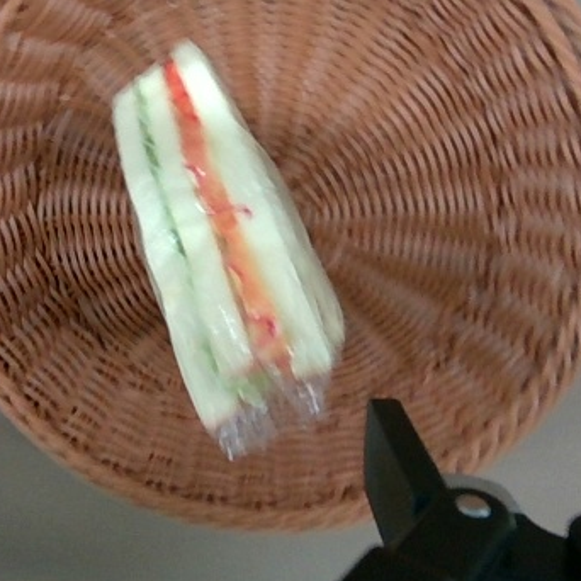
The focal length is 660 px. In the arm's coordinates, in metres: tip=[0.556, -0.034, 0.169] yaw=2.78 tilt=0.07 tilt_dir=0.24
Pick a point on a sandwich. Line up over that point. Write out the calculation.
Sandwich: at (221, 248)
Where the gripper would land: (197, 320)
Gap right in the image ≈ 0.008 m
Gap up in the image ≈ 0.021 m
Image right, in the arm's axes = (cos(yaw), sin(yaw)) = (cos(2.78), sin(2.78)) = (-0.935, 0.354)
Image up, in the arm's axes = (-sin(yaw), cos(yaw)) = (-0.354, -0.935)
Move = gap right × image right + gap up × image up = 0.008 × (-0.935, 0.354) + 0.021 × (-0.354, -0.935) = (-0.015, -0.017) m
Target = tip + move = (0.556, -0.034) + (-0.015, -0.017) = (0.541, -0.051) m
Distance to move = √((-0.015)² + (-0.017)²) = 0.023 m
Lined up before moving (within 0.02 m)? 0.023 ≥ 0.02, so no
